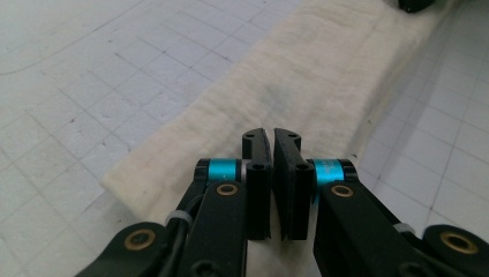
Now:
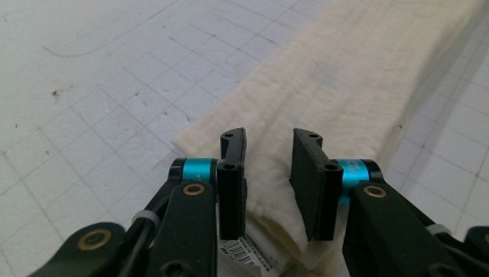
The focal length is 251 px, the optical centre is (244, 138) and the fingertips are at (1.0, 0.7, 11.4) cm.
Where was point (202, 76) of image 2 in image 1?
[148, 99]
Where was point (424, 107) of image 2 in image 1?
[380, 132]
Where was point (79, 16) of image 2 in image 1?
[11, 26]
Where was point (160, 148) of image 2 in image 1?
[94, 186]
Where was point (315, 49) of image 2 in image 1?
[266, 70]
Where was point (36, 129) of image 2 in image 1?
out of view
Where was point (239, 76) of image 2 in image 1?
[188, 99]
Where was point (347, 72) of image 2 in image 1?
[299, 97]
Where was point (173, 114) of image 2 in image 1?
[112, 145]
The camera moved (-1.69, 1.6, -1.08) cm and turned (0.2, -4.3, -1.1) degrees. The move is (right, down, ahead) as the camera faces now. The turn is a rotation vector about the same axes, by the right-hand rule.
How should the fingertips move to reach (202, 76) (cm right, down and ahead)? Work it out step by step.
Match in image 1: (148, 99)
Lens distortion: small
Without the rotation = (148, 99) rotated by (-0.2, 4.3, 1.1) degrees = (170, 99)
Disparity in x = 170 - 202 = -32 px
Pixels from centre = 170 - 244 = -74 px
Depth = (focal length × move right - pixels from centre × move ahead) / disparity = (251 × (-1.69) - (-74) × (-1.08)) / (-32) = (-424.19 - 79.92) / (-32) = -504.11 / (-32) = 15.8 cm
Right of the camera = (x - centre x) × depth / focal length = (202 - 244) × 15.8 / 251 = -2.6 cm
Down from the camera = (y - centre y) × depth / focal length = (76 - 138) × 15.8 / 251 = -3.9 cm
From the fingertips = (right, down, depth) - fingertips = (-2.6, -3.9, 15.8) - (1.0, 0.7, 11.4) = (-3.6, -4.6, 4.4) cm
Between the fingers? no
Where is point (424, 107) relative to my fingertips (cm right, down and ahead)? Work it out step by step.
Match in image 1: (380, 132)
Lens distortion: small
Without the rotation = (380, 132) rotated by (-0.2, 4.3, 1.1) degrees = (406, 136)
Disparity in y = 136 - 107 = 29 px
Pixels from centre = 136 - 138 = -2 px
Depth = (focal length × move down - pixels from centre × move ahead) / disparity = (251 × 1.6 - (-2) × (-1.08)) / 29 = (401.6 - 2.16) / 29 = 399.44 / 29 = 13.8 cm
Right of the camera = (x - centre x) × depth / focal length = (424 - 244) × 13.8 / 251 = 9.9 cm
Down from the camera = (y - centre y) × depth / focal length = (107 - 138) × 13.8 / 251 = -1.7 cm
From the fingertips = (right, down, depth) - fingertips = (9.9, -1.7, 13.8) - (1.0, 0.7, 11.4) = (8.9, -2.4, 2.4) cm
Between the fingers? no
